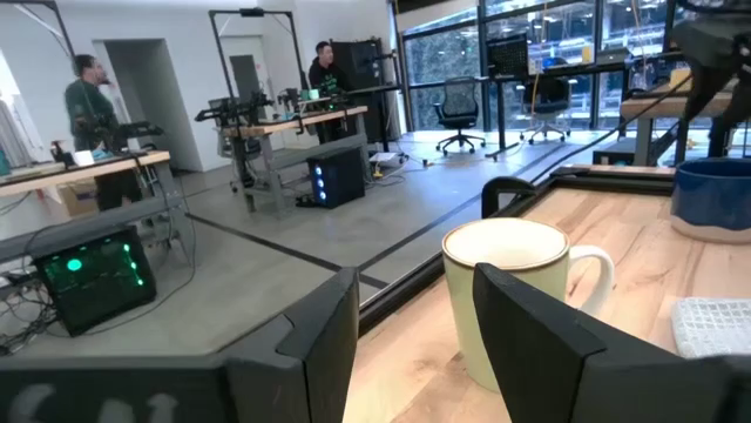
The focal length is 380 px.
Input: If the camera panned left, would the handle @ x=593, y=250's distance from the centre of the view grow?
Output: yes
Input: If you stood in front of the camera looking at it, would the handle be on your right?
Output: no
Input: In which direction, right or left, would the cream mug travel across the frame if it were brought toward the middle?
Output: left
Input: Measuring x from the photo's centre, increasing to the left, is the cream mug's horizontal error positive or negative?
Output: negative
